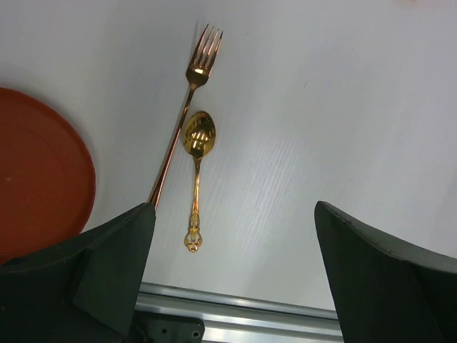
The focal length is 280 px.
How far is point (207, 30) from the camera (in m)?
0.281
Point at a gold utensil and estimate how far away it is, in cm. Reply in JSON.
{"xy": [198, 137], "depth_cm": 28.4}
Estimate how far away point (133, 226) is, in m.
0.118
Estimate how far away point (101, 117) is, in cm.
27.7
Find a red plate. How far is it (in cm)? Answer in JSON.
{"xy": [46, 167], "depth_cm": 27.2}
